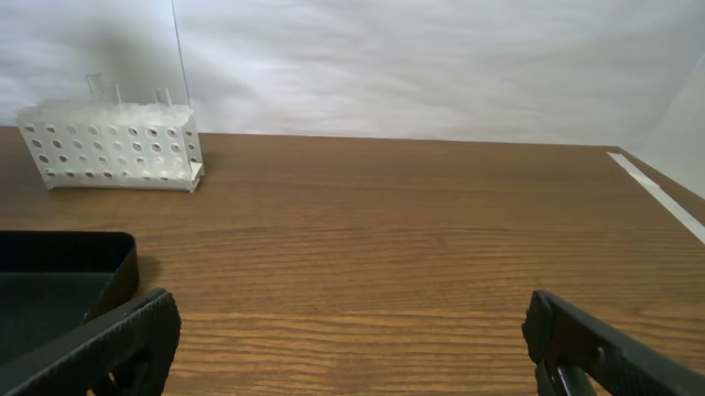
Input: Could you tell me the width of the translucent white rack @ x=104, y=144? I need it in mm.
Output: 99 millimeters
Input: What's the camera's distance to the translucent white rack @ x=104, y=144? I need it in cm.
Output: 40.9 centimeters
